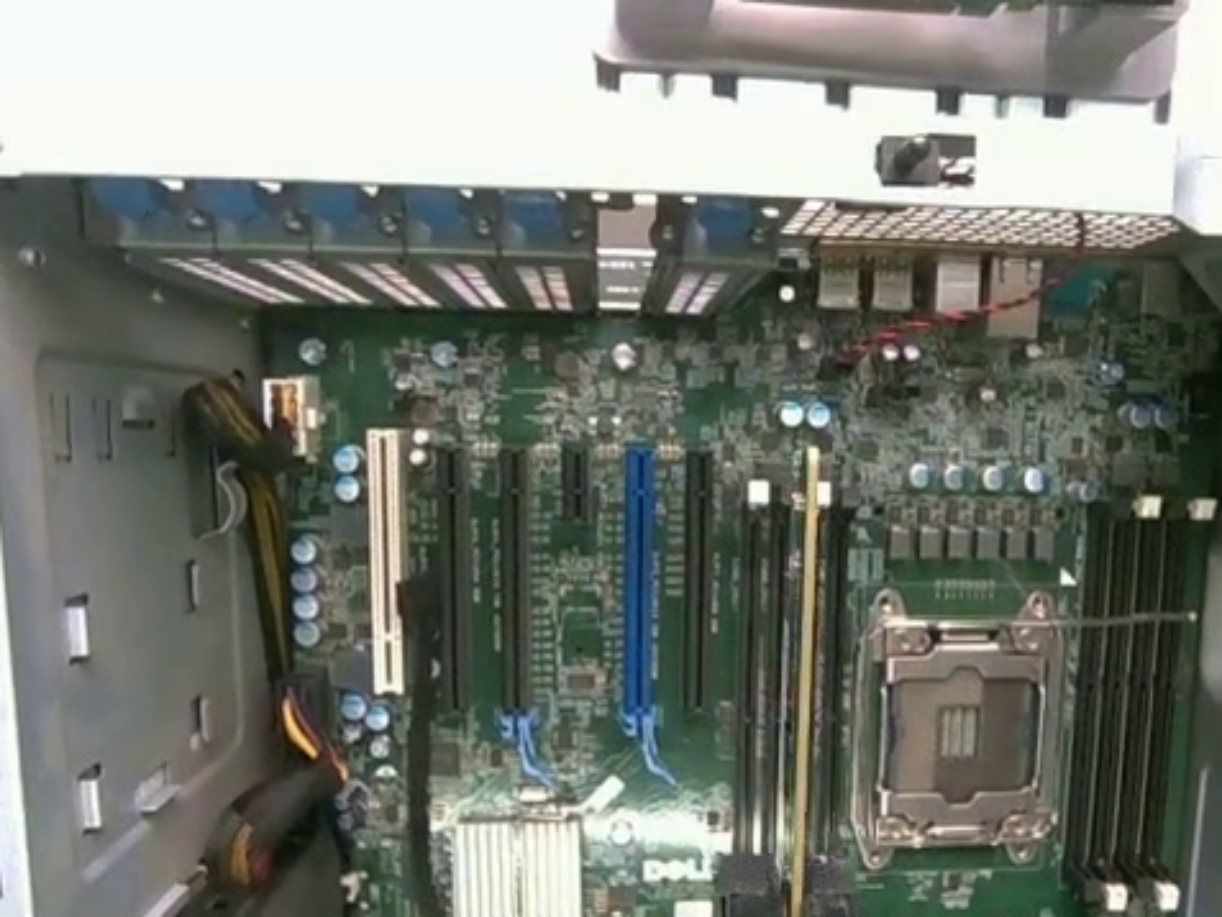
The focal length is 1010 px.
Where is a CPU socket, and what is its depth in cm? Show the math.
Pixel: (959, 695)
Edge pixels: (956, 621), (956, 846)
Apparent size = 846 − 621 = 225 px
Physical size ≈ 8.4 cm
Depth = focal length × physical size ÷ apparent size = 1010 × 8.4 ÷ 225 = 37.7 cm
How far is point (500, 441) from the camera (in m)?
0.339
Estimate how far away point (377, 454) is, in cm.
32.1
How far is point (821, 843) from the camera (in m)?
0.368
